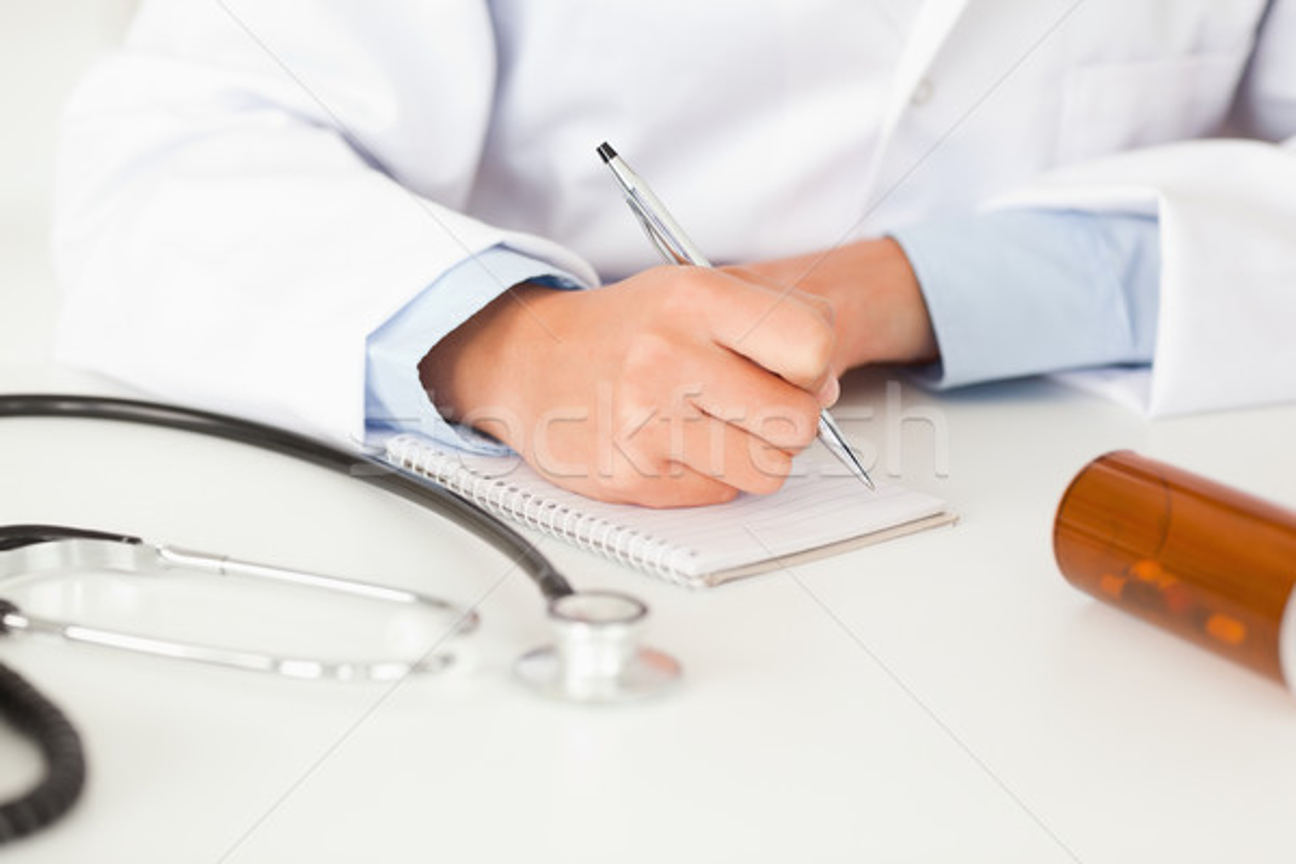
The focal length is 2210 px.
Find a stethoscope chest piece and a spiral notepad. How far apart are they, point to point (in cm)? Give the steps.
Stethoscope chest piece: pixel (597, 653), depth ≈ 55.1 cm
Spiral notepad: pixel (685, 530), depth ≈ 64.2 cm
Offset across the image ≈ 3.6 cm
Depth offset = 64.2 - 55.1 = 9.1 cm
Distance = √(offset across the image² + depth offset²) = √(3.6² + 9.1²) = 9.8 cm
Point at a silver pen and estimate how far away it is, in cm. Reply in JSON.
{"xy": [694, 255], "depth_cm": 69.2}
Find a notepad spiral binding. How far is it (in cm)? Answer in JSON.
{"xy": [543, 513], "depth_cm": 64.9}
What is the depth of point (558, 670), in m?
0.554
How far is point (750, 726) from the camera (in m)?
0.544
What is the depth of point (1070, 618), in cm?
60.2
